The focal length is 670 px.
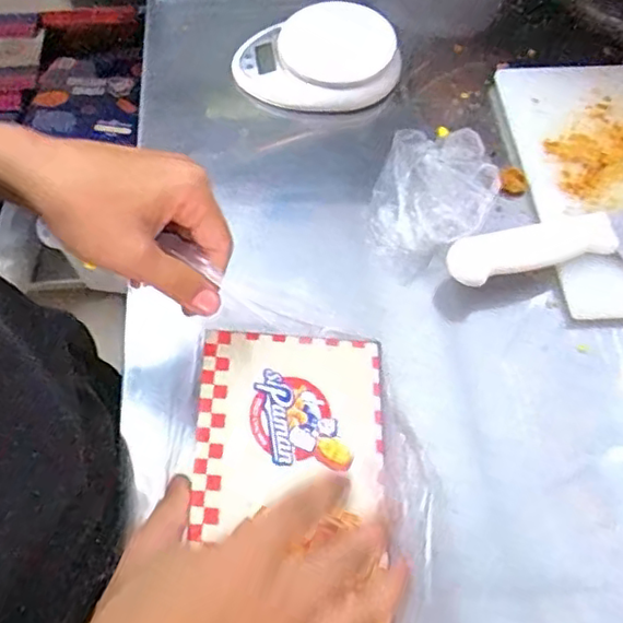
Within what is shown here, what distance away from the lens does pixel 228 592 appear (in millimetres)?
331

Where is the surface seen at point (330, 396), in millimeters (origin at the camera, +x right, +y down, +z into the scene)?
(10, 48, 419)

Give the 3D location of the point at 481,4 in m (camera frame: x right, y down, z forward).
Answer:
(0.180, -0.325, 0.678)

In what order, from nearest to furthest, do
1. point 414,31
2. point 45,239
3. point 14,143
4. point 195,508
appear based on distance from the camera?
point 14,143
point 195,508
point 45,239
point 414,31

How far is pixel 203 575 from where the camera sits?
33.5cm

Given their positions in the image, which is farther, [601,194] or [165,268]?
[601,194]

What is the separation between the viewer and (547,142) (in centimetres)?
56.6

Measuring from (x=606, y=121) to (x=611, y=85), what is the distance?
4.6 centimetres

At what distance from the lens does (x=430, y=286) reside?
21.60 inches

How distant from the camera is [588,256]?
519 millimetres

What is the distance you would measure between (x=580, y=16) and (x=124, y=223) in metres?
0.527

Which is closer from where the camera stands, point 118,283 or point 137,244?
point 137,244

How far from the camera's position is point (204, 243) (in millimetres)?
371

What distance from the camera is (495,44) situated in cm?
70.7

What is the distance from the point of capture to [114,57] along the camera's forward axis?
0.982m

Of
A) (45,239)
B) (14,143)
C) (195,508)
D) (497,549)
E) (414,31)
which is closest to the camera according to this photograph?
(14,143)

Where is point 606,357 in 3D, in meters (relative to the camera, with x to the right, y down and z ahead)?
(0.212, 0.029, 0.514)

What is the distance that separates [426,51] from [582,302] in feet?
1.275

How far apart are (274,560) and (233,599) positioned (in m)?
0.025

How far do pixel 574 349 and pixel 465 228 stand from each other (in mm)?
117

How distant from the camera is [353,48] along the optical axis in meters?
0.604

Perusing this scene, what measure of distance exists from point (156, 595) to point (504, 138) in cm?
45.2

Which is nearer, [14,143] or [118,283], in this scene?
[14,143]
